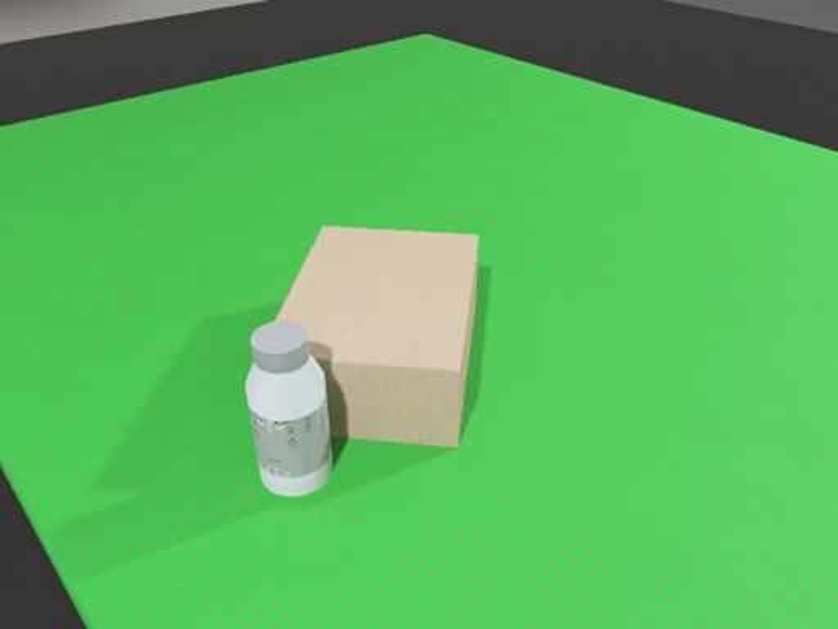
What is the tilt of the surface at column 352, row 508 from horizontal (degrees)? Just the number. 0
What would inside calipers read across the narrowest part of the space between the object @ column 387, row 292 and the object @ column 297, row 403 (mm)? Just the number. 8
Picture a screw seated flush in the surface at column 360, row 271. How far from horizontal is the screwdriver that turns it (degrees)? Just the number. 90
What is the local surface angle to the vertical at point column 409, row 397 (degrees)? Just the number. 0
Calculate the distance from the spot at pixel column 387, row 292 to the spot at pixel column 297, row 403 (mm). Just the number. 129
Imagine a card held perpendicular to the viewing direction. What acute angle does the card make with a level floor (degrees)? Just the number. 56
